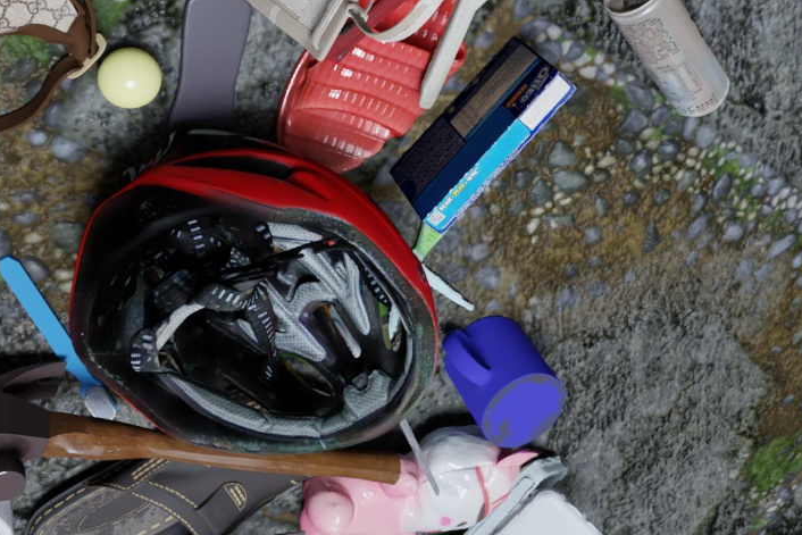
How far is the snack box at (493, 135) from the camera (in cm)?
79.4
